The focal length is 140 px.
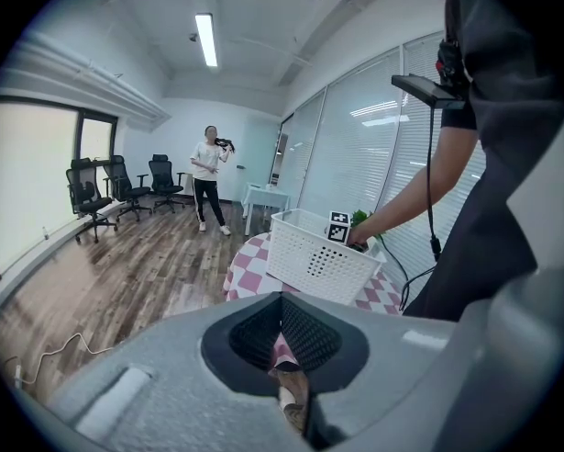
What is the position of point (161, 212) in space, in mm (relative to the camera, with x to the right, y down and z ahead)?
(-2262, -248, 2134)

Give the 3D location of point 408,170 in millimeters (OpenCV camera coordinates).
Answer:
(716, -314, 590)

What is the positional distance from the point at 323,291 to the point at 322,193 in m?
1.15

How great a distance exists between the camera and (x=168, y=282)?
1.01 m

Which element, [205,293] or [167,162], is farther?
[167,162]

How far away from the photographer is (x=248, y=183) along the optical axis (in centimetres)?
243.3

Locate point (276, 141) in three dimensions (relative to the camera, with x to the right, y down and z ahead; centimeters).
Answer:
(-14.5, -218.4, 327.6)

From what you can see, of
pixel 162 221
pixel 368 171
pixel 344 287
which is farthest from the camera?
pixel 162 221

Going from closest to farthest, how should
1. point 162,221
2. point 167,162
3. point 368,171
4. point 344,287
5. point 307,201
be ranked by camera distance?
point 344,287, point 368,171, point 307,201, point 162,221, point 167,162

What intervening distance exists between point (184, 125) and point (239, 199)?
2.34 m

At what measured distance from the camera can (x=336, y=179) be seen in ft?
3.88

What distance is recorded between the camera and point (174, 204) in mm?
2640

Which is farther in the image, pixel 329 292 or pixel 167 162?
pixel 167 162

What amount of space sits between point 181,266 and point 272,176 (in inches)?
118.34

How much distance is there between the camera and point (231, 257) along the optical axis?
1.62 m

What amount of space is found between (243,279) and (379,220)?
452mm

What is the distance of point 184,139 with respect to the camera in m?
2.57

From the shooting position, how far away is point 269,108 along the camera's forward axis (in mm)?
2878

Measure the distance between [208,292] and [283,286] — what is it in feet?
3.24

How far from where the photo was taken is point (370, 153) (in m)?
0.83

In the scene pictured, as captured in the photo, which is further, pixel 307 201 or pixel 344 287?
pixel 307 201

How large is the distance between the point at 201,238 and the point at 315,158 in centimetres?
184.3

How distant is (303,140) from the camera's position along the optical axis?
1876 millimetres
